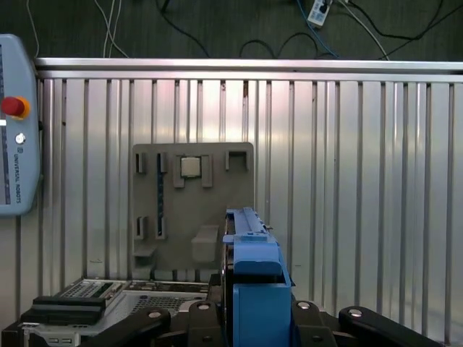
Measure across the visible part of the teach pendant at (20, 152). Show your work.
Physical size ≈ 28.8 cm
Edge pixels: (20, 40), (20, 215)
Apparent size = 215 - 40 = 175 px
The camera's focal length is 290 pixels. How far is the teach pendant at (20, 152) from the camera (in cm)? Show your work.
Depth = focal length · physical size / apparent size = 290 · 28.8 / 175 = 47.7 cm
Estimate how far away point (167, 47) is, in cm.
134.3
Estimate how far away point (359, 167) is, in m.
0.501
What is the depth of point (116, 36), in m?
1.348
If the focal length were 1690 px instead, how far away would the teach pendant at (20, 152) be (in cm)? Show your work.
Depth = focal length · physical size / apparent size = 1690 · 28.8 / 175 = 278.1 cm
